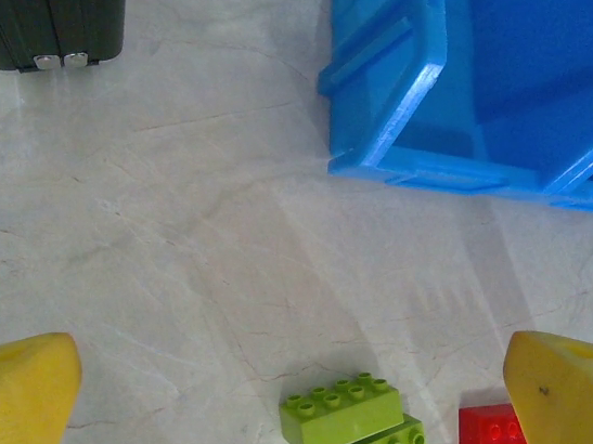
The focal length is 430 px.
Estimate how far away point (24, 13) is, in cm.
15.8
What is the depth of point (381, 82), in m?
0.22
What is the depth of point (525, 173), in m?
0.27
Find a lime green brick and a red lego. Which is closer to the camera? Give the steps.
Lime green brick: at (326, 420), depth: about 22.5 cm
Red lego: at (490, 429), depth: about 28.0 cm
Depths: 22.5 < 28.0
Closer: lime green brick
